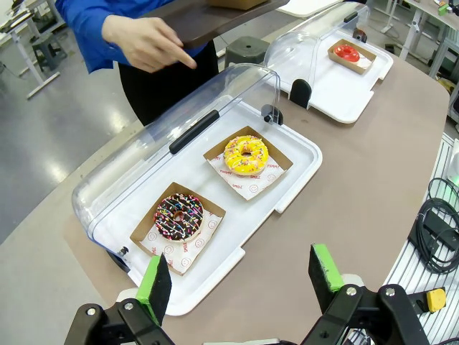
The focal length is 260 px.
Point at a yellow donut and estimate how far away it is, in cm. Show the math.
Position in the image: (246, 154)
Edge pixels: (224, 155), (267, 155)
Span in the image = 267 - 224 = 43 px
True span ≈ 9.1 cm
Distance from the camera = focal length × true span / span in the image = 260 × 9.1 / 43 = 55.0 cm
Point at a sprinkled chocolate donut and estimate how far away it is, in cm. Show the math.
Position in the image: (179, 212)
Edge pixels: (175, 240), (181, 194)
Span in the image = √((181 - 175)² + (240 - 194)²) = 46 px
True span ≈ 8.7 cm
Distance from the camera = focal length × true span / span in the image = 260 × 8.7 / 46 = 49.2 cm
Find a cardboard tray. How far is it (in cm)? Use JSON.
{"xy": [363, 52], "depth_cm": 74.5}
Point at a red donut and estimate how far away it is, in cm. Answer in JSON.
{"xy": [346, 52], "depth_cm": 72.2}
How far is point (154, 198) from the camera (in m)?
0.527
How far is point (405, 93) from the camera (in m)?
0.670
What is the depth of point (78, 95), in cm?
213.3
